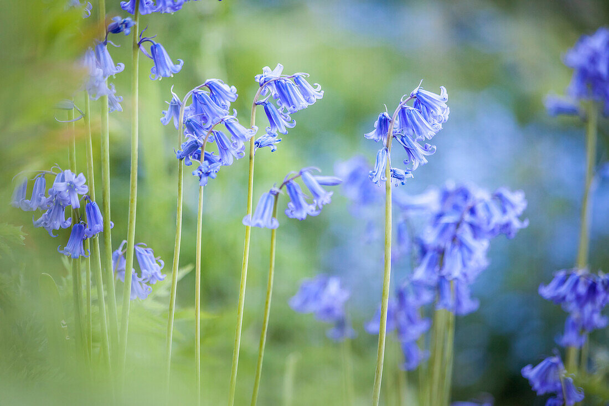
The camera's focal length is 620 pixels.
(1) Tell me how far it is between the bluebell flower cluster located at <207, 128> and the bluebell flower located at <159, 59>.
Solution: 3.8 centimetres.
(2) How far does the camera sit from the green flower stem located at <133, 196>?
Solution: 27.8 centimetres.
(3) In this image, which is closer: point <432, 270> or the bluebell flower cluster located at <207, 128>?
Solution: The bluebell flower cluster located at <207, 128>.
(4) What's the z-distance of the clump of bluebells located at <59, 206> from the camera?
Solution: 27.4 centimetres.
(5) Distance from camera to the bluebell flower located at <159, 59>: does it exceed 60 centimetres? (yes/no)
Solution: No.
